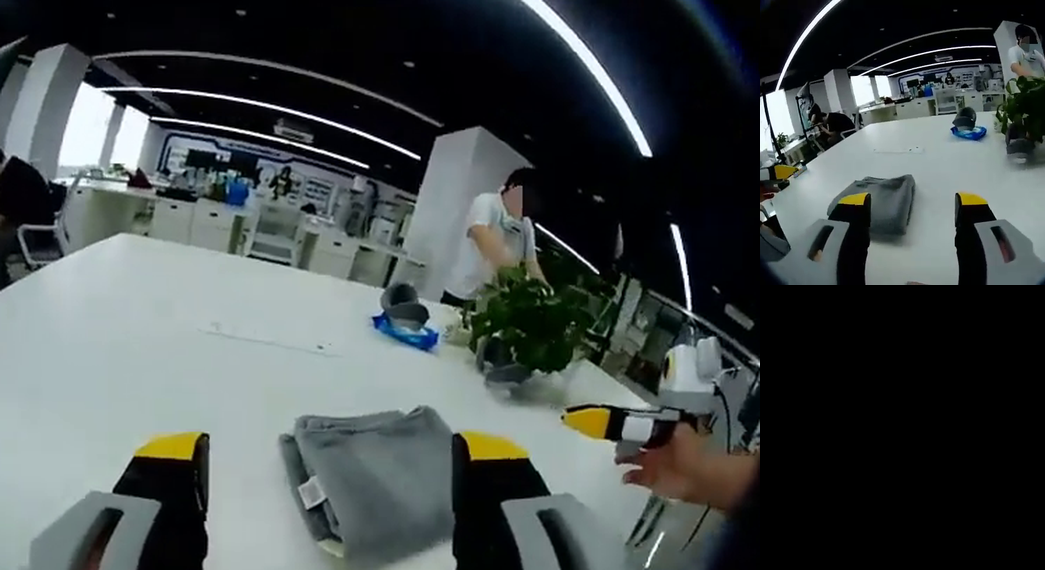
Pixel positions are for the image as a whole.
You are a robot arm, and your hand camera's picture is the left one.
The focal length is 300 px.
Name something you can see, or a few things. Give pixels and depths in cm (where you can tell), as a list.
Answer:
- white table (88, 381)
- white shirt (485, 214): 154.2 cm
- plant (528, 329): 66.8 cm

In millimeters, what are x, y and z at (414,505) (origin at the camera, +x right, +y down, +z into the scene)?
(39, 201, 218)

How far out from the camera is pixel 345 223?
3587 mm

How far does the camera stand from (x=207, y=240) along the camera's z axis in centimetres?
233.6

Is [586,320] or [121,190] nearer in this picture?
[586,320]

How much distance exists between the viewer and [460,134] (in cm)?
352.9

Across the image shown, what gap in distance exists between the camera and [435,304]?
51.07 inches

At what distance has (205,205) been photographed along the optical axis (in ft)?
7.436

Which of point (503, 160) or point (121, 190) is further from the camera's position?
point (503, 160)

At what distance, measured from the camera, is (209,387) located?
32.1 centimetres

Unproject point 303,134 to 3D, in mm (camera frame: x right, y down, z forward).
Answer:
(-1495, -3167, 5493)

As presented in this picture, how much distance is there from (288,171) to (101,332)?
19.717 feet

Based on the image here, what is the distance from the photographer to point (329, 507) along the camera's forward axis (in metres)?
0.201

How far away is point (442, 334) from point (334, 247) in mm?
2065

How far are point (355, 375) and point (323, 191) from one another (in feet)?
19.629

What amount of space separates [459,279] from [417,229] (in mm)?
2364

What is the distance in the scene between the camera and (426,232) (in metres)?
3.709

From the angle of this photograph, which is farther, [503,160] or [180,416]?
[503,160]
